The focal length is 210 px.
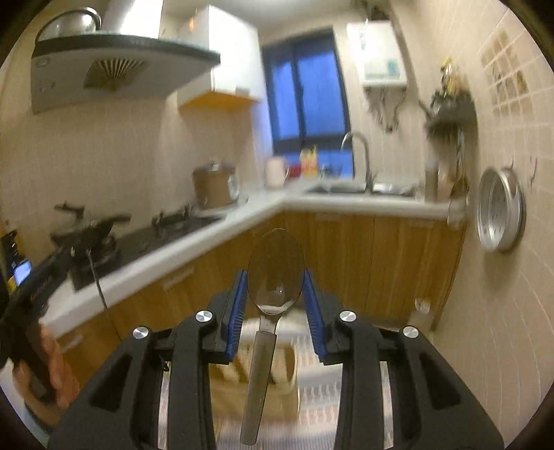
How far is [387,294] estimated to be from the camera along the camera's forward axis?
1086 millimetres

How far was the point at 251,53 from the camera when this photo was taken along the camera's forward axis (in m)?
1.194

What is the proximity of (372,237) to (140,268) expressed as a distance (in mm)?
1041

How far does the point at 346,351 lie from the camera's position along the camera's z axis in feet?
0.209

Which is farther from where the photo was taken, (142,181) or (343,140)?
(343,140)

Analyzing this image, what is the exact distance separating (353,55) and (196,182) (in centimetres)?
147.8

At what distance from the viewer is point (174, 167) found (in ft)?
3.994

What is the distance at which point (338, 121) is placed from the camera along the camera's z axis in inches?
59.59

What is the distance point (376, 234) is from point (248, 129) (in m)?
1.227

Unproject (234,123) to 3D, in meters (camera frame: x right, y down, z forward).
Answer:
(-0.348, -0.843, 1.604)

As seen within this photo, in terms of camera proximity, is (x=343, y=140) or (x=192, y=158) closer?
(x=192, y=158)

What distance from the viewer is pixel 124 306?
49.0cm

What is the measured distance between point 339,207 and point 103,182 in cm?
126.5

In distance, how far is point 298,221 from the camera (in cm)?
122.9

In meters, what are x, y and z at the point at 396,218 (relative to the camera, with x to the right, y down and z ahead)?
(0.592, -0.036, 0.936)

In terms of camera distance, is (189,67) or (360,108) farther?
(360,108)

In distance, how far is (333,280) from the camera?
1245mm

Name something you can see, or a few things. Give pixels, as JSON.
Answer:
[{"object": "beige slotted holder", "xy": [277, 377]}]
